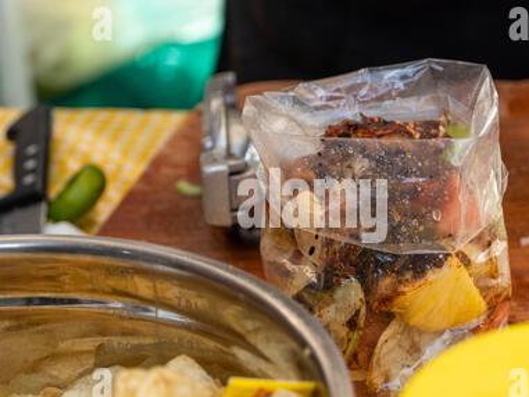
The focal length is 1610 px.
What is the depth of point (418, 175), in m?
0.849
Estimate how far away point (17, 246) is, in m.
0.808
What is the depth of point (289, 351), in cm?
75.0
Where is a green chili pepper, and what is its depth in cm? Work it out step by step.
Location: (78, 195)
Edges: (53, 221), (102, 171)
Apparent span = sqrt((102 - 53)**2 + (221 - 171)**2) = 70 px
True span ~ 5.0 cm
Depth = focal length * true span / apparent span = 1610 * 5.0 / 70 = 115.0 cm
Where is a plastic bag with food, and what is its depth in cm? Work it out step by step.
Location: (388, 210)
Edges: (365, 71), (404, 382)
Apparent span = sqrt((404 - 365)**2 + (382 - 71)**2) = 313 px
True span ~ 16.6 cm
Depth = focal length * true span / apparent span = 1610 * 16.6 / 313 = 85.4 cm
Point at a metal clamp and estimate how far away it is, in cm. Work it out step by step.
Location: (224, 151)
Edges: (224, 72), (224, 225)
Apparent span = 225 - 72 = 153 px
True span ~ 9.8 cm
Depth = focal length * true span / apparent span = 1610 * 9.8 / 153 = 103.1 cm
